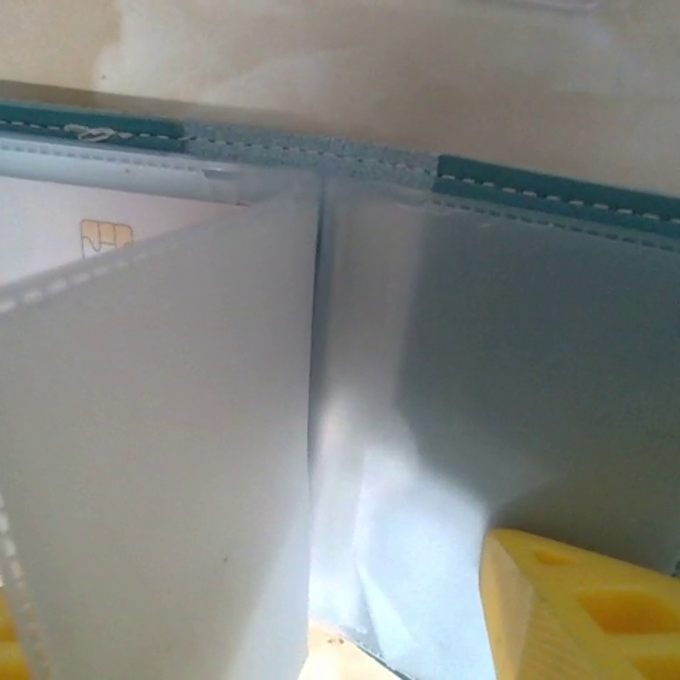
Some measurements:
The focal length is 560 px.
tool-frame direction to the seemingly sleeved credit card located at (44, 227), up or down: up
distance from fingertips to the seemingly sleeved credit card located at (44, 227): 7.6 cm
